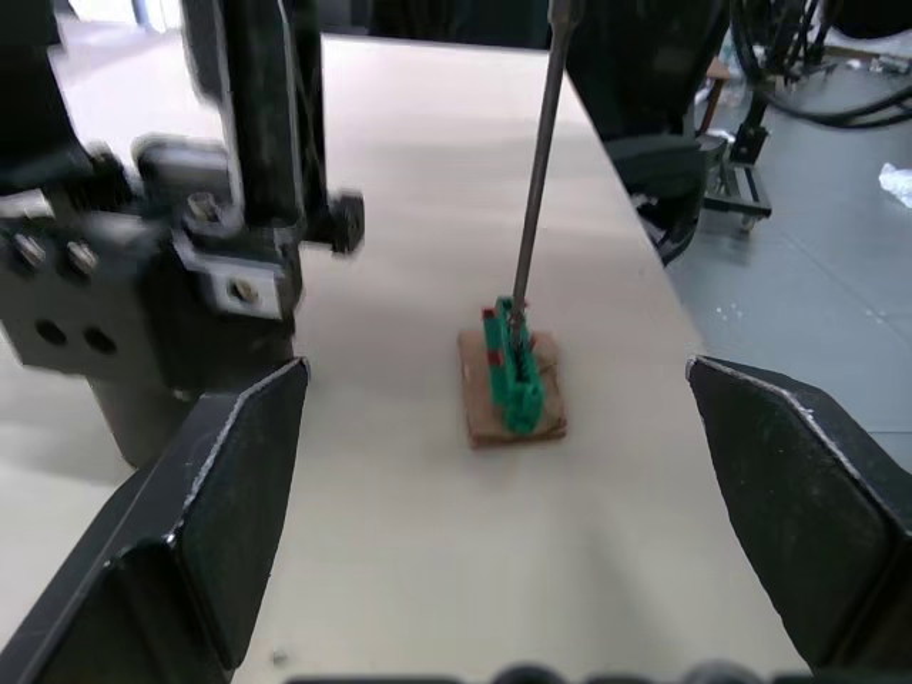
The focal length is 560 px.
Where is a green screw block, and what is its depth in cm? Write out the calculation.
Location: (517, 391)
Opposite edges: (489, 371), (535, 360)
Apparent size = sqrt((535 - 489)^2 + (371 - 360)^2) = 47 px
Actual size: about 1.3 cm
Distance = focal length * actual size / apparent size = 560 * 1.3 / 47 = 15.5 cm
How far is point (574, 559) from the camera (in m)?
0.12
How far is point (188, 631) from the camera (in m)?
0.06
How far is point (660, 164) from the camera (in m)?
0.87
